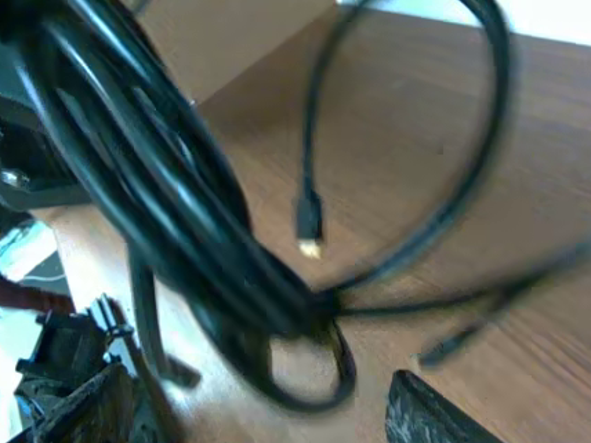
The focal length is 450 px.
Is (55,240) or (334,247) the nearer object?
(334,247)

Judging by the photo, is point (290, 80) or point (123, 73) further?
point (290, 80)

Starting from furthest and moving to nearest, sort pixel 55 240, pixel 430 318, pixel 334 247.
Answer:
pixel 55 240 → pixel 334 247 → pixel 430 318

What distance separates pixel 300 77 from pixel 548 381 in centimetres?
66.7

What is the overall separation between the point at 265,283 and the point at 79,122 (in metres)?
0.053

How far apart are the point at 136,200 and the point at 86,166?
0.51 inches

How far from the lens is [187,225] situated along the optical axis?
0.291 ft

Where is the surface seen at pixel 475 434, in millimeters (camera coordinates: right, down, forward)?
(27, 32, 68)

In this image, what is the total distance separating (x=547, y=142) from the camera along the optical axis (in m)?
0.560

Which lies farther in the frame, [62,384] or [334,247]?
[334,247]

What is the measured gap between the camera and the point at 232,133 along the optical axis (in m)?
0.833

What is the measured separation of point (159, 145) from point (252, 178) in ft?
2.100

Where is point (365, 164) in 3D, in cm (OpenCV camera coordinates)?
(9.8, -8.1, 65.1)

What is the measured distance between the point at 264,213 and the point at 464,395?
0.360m

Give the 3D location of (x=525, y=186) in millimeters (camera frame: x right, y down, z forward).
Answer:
(261, -39, 529)

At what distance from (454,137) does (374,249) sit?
0.664ft

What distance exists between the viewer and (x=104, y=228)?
79.2cm

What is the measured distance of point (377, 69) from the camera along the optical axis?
2.609 feet

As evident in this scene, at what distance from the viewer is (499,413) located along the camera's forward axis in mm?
390

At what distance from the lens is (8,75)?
119 millimetres

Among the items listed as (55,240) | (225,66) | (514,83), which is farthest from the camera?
(225,66)

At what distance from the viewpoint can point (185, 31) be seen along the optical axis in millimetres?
867

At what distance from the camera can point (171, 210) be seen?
9.0 cm
